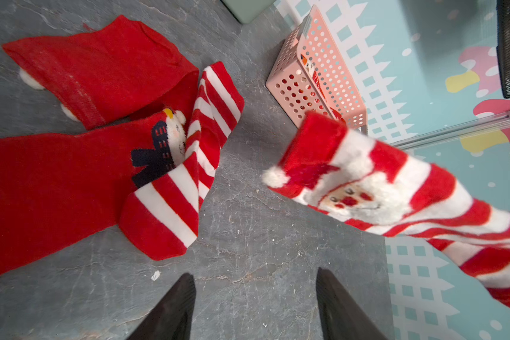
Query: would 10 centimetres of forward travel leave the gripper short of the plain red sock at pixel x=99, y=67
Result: yes
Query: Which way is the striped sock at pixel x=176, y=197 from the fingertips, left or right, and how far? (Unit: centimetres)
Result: left by 7.1 centimetres
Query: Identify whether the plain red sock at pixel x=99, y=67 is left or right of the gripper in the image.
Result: left
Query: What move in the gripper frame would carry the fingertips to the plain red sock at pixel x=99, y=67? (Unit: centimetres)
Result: left by 13.4 centimetres, up by 8.6 centimetres, forward by 13.0 centimetres
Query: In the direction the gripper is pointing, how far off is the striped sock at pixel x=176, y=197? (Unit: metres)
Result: 0.091 metres
